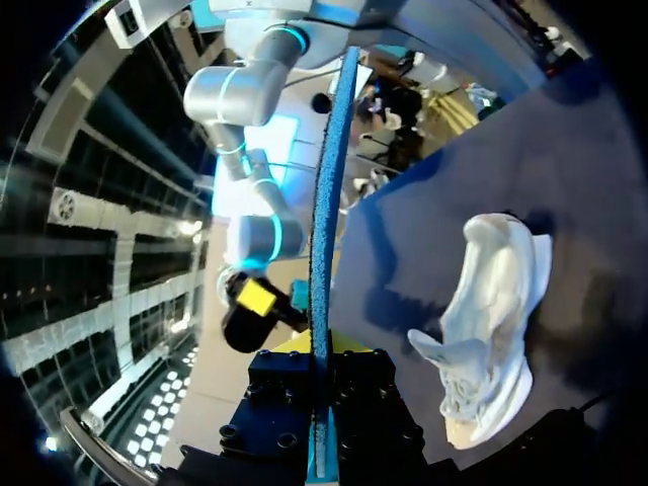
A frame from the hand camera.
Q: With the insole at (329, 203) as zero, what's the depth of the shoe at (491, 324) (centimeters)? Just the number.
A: 11.0
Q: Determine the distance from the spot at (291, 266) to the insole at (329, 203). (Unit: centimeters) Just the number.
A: 229.2
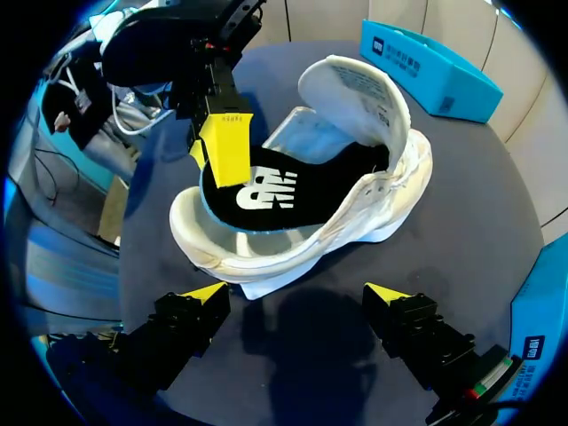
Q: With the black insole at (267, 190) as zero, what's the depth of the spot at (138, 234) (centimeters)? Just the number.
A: 10.6
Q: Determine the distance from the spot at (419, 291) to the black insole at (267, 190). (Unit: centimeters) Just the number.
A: 19.4
